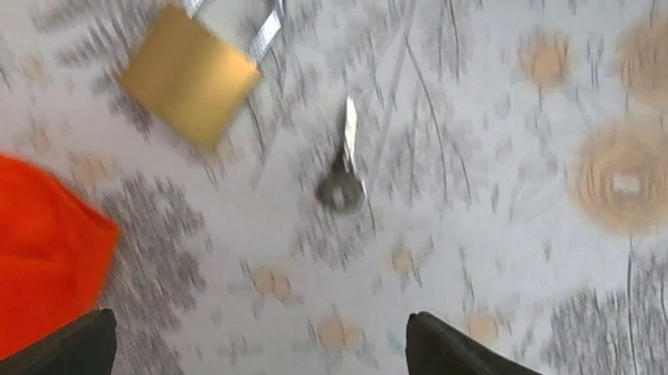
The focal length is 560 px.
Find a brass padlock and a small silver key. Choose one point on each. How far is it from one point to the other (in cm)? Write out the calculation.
Brass padlock: at (191, 76), depth ≈ 21.5 cm
Small silver key: at (341, 191), depth ≈ 22.8 cm
Difference across the image ≈ 7.3 cm
Depth difference = 22.8 - 21.5 = 1.3 cm
Straight-line distance = √(difference across the image² + depth difference²) = √(7.3² + 1.3²) = 7.4 cm
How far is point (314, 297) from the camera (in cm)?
23.8
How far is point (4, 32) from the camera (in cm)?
24.9
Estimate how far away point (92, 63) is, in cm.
24.3
